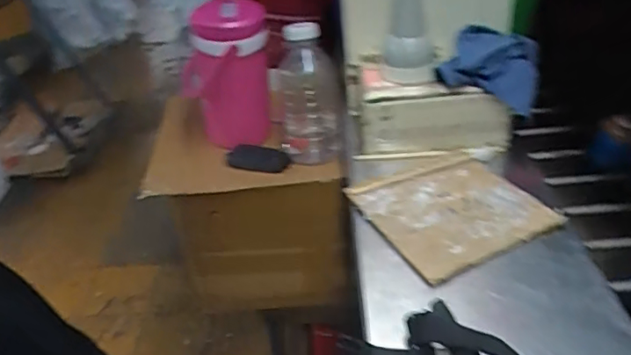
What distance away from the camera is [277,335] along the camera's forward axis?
4.642ft

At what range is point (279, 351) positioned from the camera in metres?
1.407

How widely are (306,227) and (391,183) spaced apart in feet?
0.923

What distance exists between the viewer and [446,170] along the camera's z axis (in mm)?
696

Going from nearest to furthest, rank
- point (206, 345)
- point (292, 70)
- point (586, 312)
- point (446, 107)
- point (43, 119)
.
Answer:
point (586, 312)
point (446, 107)
point (292, 70)
point (206, 345)
point (43, 119)

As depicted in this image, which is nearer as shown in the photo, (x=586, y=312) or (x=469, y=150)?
(x=586, y=312)

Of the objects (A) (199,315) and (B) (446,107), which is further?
(A) (199,315)

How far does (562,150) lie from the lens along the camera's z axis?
31.60 inches

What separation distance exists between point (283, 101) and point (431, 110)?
0.311 m

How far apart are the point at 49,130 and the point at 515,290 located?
2305 mm

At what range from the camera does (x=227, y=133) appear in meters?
1.308

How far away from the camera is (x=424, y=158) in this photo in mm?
724

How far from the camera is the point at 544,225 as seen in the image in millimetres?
591

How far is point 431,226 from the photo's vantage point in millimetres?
607

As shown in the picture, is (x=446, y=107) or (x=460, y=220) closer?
(x=460, y=220)

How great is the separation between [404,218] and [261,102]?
0.572 meters

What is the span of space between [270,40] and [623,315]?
0.752m

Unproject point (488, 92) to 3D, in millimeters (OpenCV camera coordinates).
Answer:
(218, -107, 689)

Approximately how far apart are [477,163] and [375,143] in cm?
13.6

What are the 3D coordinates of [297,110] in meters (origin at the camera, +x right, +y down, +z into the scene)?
(-0.029, -0.107, 0.866)

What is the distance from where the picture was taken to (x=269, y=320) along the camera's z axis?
1419mm

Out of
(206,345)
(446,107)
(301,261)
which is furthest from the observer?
(206,345)

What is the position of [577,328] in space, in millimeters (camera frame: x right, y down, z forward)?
(231, 133, 482)
